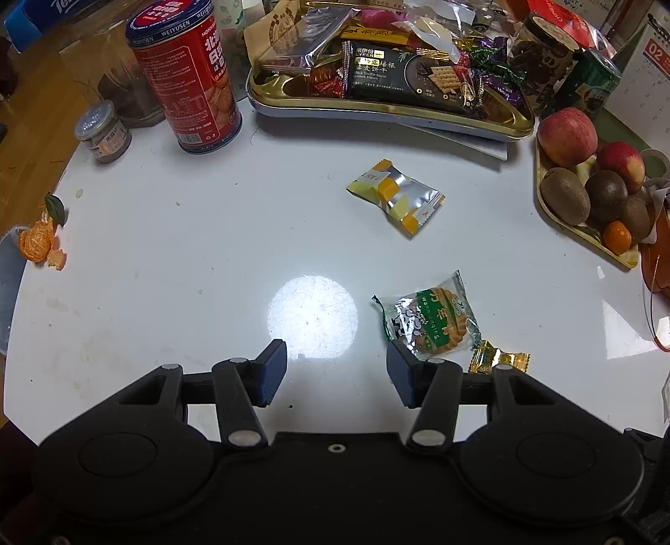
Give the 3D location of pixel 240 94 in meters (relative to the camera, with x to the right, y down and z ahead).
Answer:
(-0.110, -0.202, 0.299)

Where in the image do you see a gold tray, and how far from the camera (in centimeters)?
(293, 86), 24.6 centimeters

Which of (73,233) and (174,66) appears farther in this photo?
(73,233)

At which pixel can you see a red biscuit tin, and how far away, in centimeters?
[189,80], 19.6 centimeters

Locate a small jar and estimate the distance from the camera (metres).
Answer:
[103, 132], 0.241 metres

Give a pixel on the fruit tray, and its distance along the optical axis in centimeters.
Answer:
[543,163], 29.1 centimeters

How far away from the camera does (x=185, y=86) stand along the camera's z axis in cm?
19.9

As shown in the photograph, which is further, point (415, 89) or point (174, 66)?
point (415, 89)

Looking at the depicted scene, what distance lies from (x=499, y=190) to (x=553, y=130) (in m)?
0.101

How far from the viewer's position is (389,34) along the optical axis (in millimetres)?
247

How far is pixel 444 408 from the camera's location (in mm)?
71

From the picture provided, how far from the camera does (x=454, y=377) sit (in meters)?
0.088

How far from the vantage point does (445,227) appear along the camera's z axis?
269 mm

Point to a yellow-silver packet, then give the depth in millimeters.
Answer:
(396, 195), 256 millimeters

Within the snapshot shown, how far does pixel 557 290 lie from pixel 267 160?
31.4 cm

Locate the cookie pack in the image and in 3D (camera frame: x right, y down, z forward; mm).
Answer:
(431, 323), at (69, 37, 220)

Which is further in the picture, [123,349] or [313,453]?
[123,349]

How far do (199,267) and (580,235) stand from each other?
384 millimetres

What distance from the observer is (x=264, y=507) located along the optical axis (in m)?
0.042

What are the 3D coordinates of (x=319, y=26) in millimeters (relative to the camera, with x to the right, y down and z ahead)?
(-19, -250, 245)

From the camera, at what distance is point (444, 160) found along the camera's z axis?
291 millimetres

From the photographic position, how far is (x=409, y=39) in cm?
24.4

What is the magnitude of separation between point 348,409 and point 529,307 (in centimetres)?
18.6
